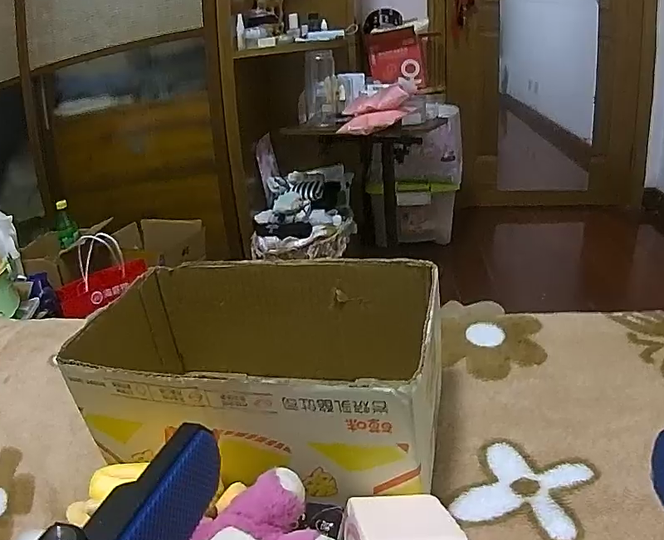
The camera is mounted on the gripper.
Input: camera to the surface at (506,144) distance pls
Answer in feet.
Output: 6.4 feet
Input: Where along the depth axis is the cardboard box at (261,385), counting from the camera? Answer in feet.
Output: 0.9 feet
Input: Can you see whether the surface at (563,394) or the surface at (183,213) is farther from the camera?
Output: the surface at (183,213)
